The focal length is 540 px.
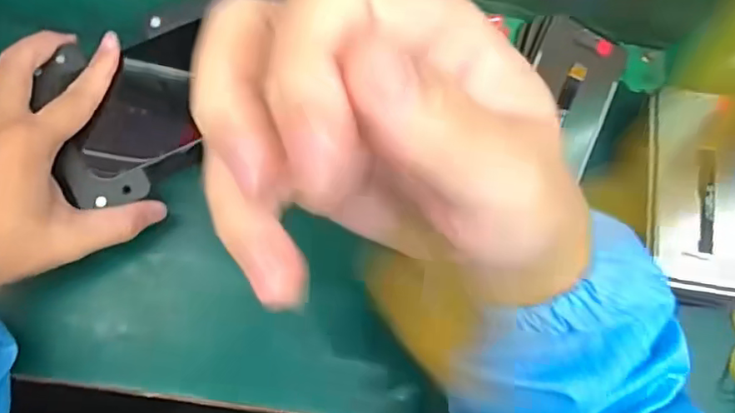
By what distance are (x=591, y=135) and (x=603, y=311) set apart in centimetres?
25.6

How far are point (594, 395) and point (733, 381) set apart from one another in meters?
0.295

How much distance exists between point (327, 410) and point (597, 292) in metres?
0.248

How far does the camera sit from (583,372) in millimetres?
257

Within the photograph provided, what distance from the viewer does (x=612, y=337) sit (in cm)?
26.0

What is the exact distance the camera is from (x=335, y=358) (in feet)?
1.400

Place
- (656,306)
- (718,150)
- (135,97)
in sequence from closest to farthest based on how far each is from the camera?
(656,306), (135,97), (718,150)

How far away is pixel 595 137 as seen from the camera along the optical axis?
1.531 ft

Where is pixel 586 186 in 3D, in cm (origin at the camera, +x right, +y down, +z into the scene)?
(16.9, -1.6, 45.6)

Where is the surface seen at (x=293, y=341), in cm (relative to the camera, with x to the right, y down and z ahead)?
(-6.1, 10.8, 42.8)

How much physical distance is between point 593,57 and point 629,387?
28.9cm

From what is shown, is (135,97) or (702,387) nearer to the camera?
(135,97)

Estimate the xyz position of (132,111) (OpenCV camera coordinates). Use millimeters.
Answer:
(-162, -65, 355)

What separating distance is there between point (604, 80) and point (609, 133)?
5.0cm

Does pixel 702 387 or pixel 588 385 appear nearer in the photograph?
pixel 588 385

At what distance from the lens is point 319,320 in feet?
1.416

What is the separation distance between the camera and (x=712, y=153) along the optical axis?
457 mm

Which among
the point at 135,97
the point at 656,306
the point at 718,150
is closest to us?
the point at 656,306

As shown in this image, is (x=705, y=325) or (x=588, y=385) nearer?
(x=588, y=385)

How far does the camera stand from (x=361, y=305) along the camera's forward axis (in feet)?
1.421

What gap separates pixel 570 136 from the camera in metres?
0.463

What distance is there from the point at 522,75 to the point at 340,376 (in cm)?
32.7

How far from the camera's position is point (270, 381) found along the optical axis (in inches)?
16.51
